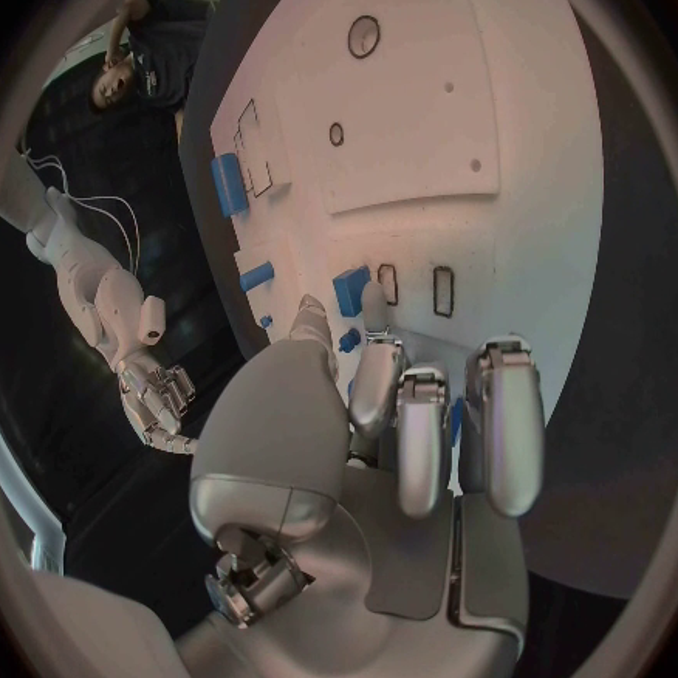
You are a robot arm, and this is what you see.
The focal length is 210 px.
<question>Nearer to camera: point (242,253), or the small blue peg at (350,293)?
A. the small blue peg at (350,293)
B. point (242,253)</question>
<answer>A.</answer>
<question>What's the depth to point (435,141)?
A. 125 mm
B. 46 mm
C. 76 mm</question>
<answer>C.</answer>
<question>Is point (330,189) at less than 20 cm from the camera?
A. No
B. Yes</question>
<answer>B.</answer>
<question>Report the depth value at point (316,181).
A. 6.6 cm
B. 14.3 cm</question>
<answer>B.</answer>
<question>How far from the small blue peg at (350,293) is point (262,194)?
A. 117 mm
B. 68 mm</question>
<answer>A.</answer>
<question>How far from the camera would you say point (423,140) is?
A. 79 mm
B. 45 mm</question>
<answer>A.</answer>
